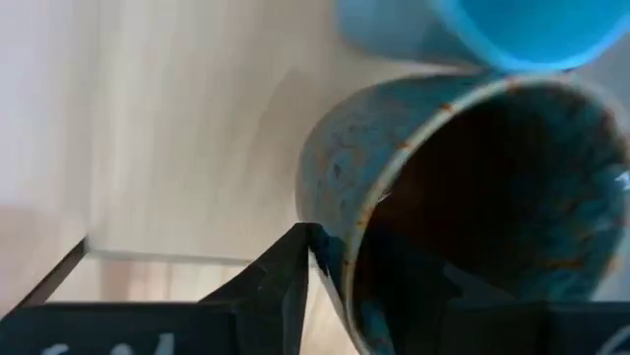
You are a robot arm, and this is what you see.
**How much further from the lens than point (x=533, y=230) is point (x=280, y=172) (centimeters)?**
7 cm.

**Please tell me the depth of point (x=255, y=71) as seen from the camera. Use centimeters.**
18 cm.

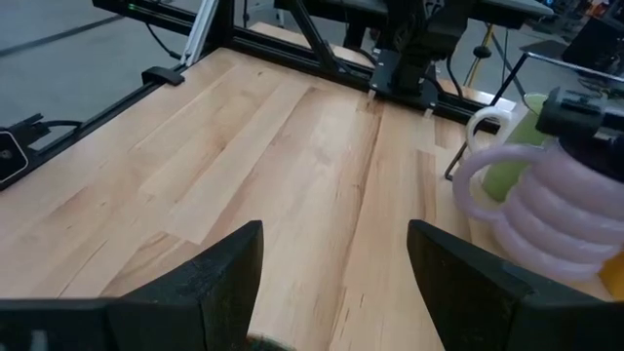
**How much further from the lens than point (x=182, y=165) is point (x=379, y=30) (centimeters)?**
49 cm.

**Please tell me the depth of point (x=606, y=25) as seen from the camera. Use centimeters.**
357 cm.

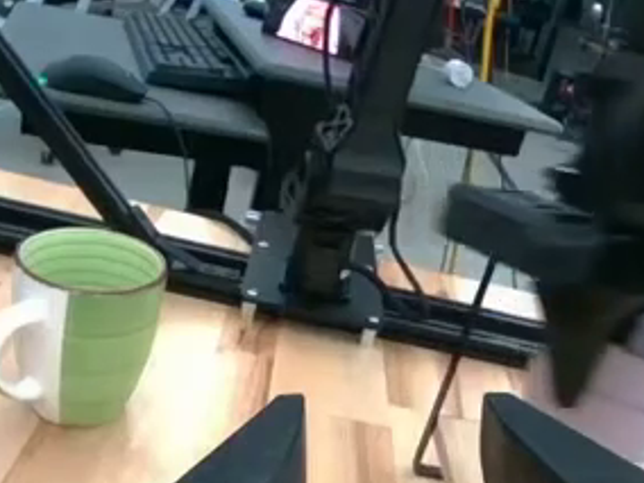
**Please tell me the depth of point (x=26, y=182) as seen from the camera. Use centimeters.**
78 cm.

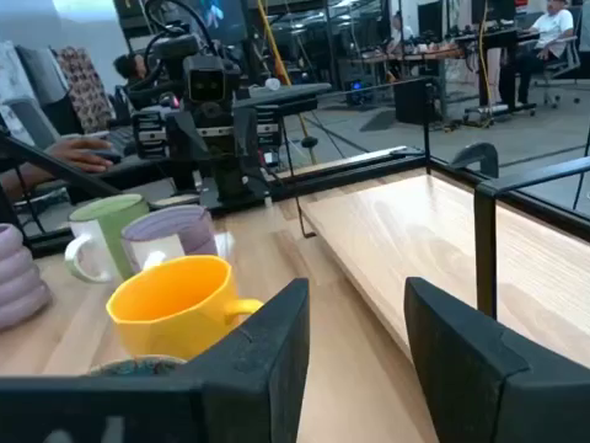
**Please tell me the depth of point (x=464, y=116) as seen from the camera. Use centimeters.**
437 cm.

